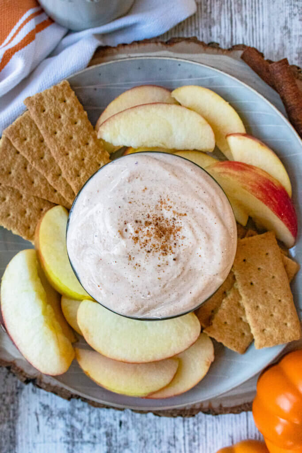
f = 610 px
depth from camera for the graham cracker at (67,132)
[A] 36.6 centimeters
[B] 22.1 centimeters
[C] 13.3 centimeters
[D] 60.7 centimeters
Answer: A
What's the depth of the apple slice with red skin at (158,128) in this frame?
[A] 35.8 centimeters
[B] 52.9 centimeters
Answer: A
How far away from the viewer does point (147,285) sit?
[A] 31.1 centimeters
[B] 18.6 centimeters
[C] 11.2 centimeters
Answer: A
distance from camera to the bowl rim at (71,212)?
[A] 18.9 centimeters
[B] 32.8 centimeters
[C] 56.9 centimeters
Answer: B
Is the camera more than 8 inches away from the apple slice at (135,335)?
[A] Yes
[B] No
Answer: A
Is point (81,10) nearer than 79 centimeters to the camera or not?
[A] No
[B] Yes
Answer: B
